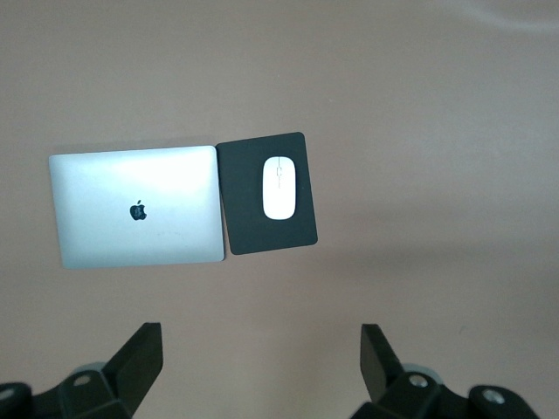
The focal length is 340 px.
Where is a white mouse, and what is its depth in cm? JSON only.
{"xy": [278, 174], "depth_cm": 60.3}
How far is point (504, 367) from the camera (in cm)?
66.6
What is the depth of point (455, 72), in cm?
60.4
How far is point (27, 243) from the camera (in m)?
0.630
